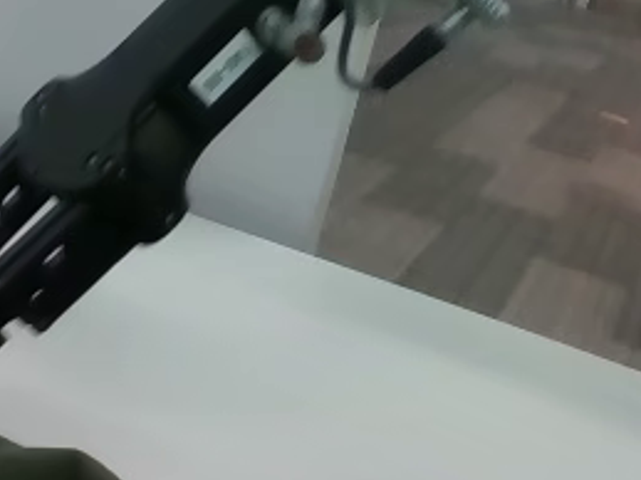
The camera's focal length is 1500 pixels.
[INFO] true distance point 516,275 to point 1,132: 238.2cm
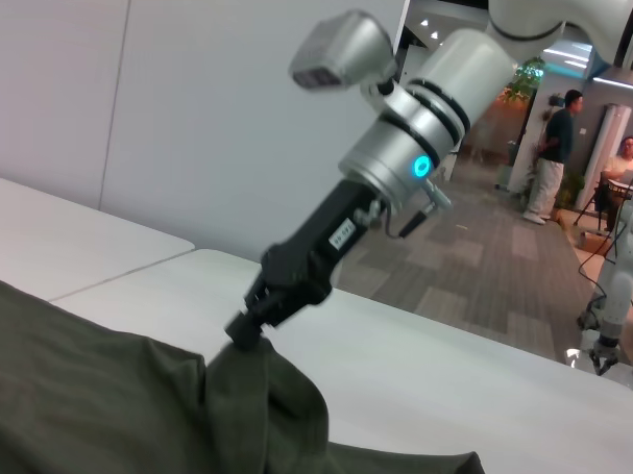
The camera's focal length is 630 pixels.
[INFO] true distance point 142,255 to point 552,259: 433.3cm
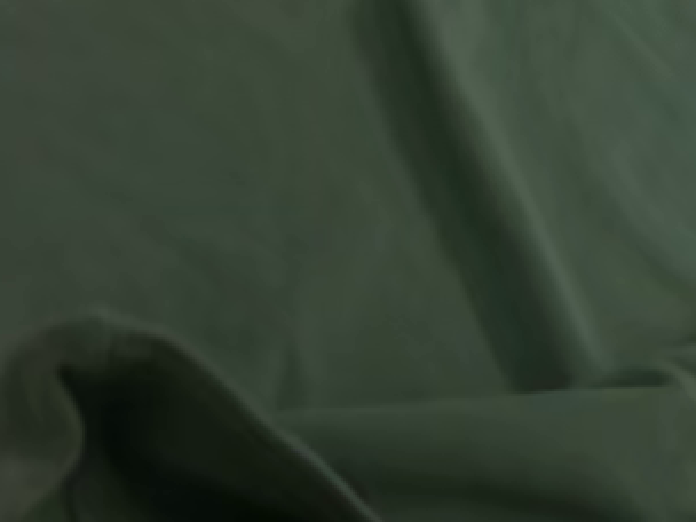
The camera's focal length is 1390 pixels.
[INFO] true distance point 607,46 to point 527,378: 18.7cm
